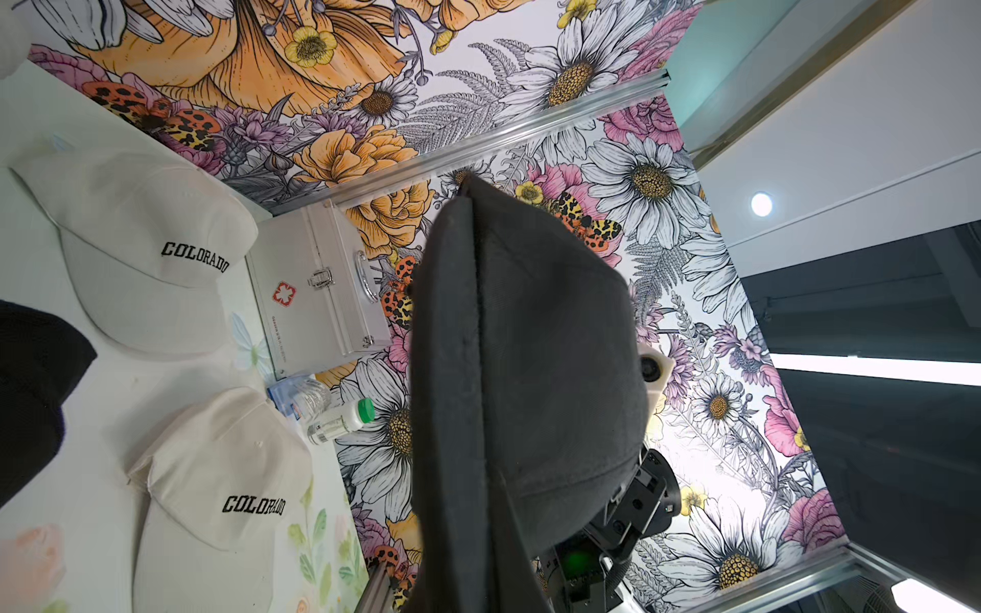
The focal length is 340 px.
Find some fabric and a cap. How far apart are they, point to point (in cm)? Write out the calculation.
Fabric: pixel (495, 520), depth ≈ 7.4 cm
Cap: pixel (223, 473), depth ≈ 35.5 cm
Gap across the image ≈ 29.7 cm
Depth gap = 35.5 - 7.4 = 28.1 cm
Distance = sqrt(gap across the image^2 + depth gap^2) = sqrt(29.7^2 + 28.1^2) = 40.9 cm
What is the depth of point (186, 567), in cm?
31.1
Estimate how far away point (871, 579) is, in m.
0.687
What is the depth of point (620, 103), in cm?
82.0
